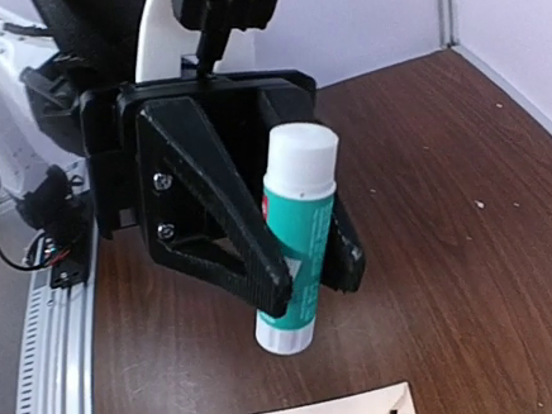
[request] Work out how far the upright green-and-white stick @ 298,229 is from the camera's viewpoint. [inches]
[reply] around 4.4 in
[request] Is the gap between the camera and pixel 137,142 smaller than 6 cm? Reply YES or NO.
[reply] NO
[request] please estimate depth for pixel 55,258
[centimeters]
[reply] around 61.2 cm
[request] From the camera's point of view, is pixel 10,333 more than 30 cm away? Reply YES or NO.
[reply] YES
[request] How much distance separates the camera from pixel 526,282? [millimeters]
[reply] around 411 mm
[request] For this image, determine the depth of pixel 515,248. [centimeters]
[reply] around 44.2 cm
